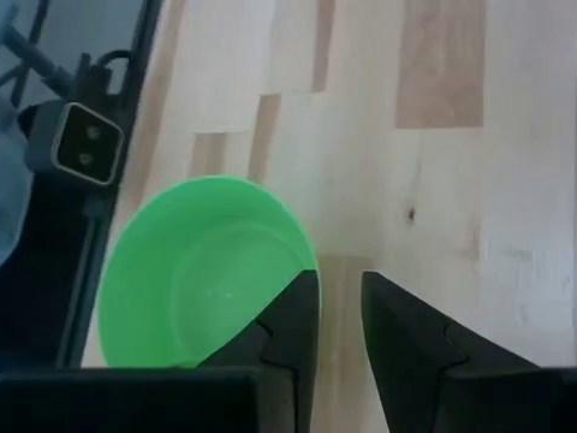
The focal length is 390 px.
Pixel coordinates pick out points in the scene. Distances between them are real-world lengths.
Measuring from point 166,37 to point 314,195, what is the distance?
17.9 cm

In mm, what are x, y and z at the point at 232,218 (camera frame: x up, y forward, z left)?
(-1, 227, 32)

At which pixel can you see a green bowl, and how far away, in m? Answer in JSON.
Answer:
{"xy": [206, 276], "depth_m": 0.236}

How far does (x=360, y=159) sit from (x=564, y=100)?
0.108m

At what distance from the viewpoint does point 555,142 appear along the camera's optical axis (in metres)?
0.190

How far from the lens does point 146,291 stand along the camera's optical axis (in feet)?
0.724

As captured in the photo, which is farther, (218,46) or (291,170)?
(218,46)

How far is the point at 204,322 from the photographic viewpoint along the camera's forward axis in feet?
0.750

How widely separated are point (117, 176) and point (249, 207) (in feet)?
0.389

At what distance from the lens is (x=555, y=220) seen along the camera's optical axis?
182 millimetres

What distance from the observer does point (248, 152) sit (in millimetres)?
250

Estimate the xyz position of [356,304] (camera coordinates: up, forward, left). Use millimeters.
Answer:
(-47, 204, -36)

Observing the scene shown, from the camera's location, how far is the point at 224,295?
229 millimetres

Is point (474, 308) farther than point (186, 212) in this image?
No

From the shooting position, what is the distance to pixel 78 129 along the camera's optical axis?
0.806 feet

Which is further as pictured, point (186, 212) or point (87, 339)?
point (87, 339)

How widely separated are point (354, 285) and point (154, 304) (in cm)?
11.4

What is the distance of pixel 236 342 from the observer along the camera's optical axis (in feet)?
0.217
